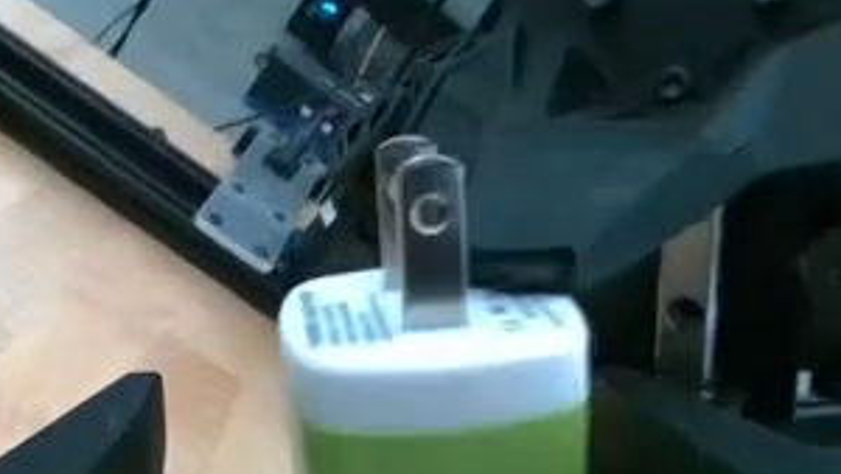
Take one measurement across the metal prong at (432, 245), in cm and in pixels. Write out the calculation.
Actual size ≈ 1.7 cm
Endpoints: (427, 155), (437, 326)
Size in pixels = √((437 - 427)² + (326 - 155)²) = 171 px
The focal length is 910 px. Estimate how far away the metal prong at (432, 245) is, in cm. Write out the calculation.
Depth = focal length × actual size / size in pixels = 910 × 1.7 / 171 = 9.0 cm
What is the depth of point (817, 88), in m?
0.120
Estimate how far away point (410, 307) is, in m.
0.090
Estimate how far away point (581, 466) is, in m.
0.087
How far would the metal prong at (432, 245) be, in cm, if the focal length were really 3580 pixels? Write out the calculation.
Depth = focal length × actual size / size in pixels = 3580 × 1.7 / 171 = 35.6 cm
